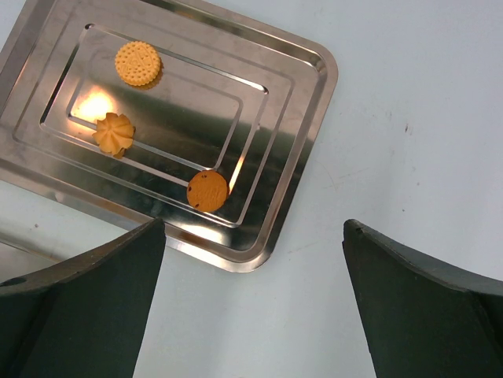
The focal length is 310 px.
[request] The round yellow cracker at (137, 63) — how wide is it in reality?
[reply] 4.9 centimetres
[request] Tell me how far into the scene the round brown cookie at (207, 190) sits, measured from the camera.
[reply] 31.6 centimetres
